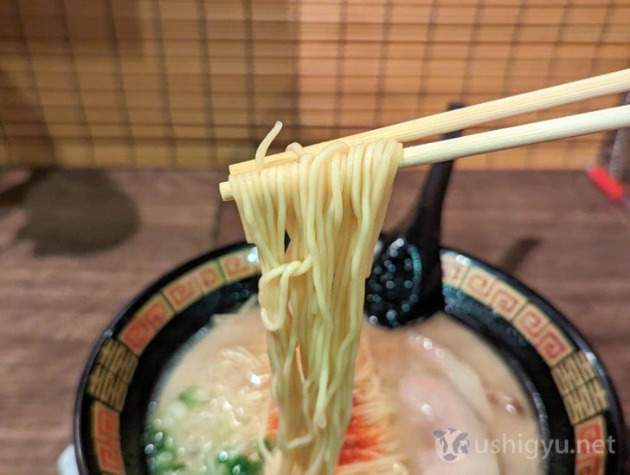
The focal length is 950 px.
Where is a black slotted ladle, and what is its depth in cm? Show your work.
Pixel: (412, 257)
Edge pixels: (389, 325), (462, 105)
Size in the image = √((462 - 389)² + (325 - 105)²) = 232 px
Physical size ≈ 10.7 cm
Depth = focal length · physical size / size in the image = 950 · 10.7 / 232 = 43.8 cm
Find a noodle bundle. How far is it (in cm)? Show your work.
Pixel: (315, 283)
Edge pixels: (305, 472), (325, 147)
Size in the image = √((325 - 305)² + (472 - 147)²) = 326 px
Physical size ≈ 11.6 cm
Depth = focal length · physical size / size in the image = 950 · 11.6 / 326 = 33.8 cm
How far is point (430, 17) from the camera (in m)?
0.496
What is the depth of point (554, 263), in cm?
49.9
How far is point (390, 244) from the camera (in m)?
0.446
